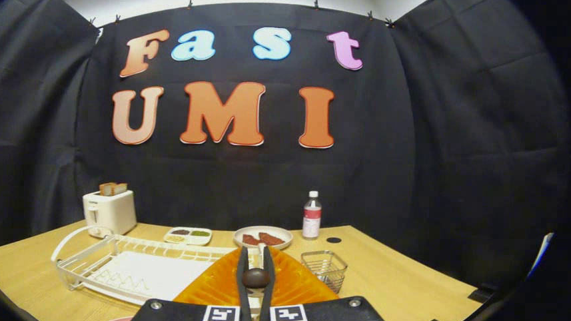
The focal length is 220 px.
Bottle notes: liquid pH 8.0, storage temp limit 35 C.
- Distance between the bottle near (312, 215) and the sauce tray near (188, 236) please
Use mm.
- 425 mm
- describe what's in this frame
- A gripper points at a wooden table with a toaster, dish rack, plates, a bottle and a wire basket, in front of a black curtain with colorful letters reading "Fast UMI".
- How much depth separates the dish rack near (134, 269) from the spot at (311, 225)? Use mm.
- 368 mm
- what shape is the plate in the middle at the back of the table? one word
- Round
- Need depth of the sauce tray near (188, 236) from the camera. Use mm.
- 633 mm
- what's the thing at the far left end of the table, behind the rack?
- It's a white toaster with bread sticking out of the top.
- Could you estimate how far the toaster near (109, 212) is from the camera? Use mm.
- 470 mm
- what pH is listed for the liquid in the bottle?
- The liquid in the bottle is listed at pH 8.0.
